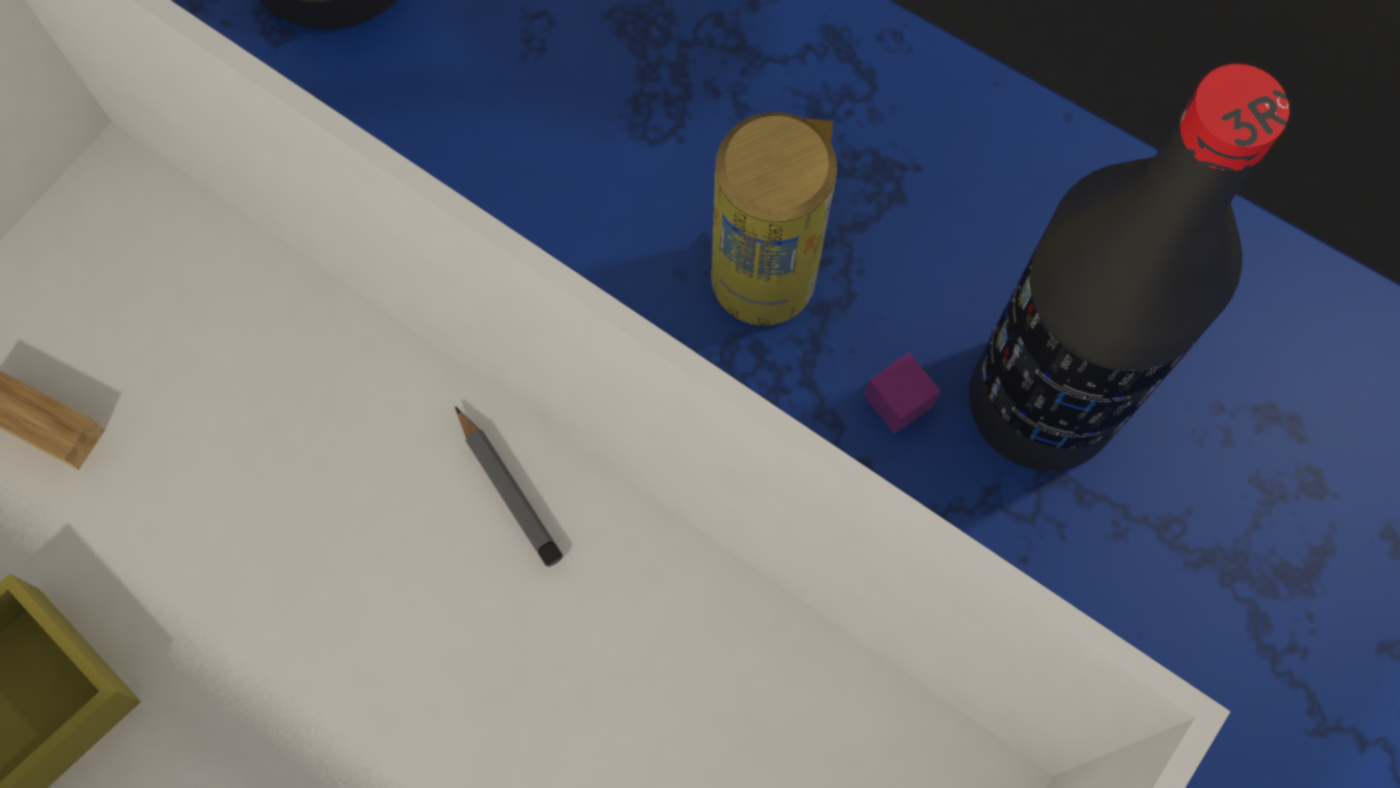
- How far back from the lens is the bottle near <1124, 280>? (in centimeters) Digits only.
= 59.4
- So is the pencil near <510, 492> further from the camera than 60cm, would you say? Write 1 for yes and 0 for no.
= 1
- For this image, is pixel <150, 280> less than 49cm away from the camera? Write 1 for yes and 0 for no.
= 0
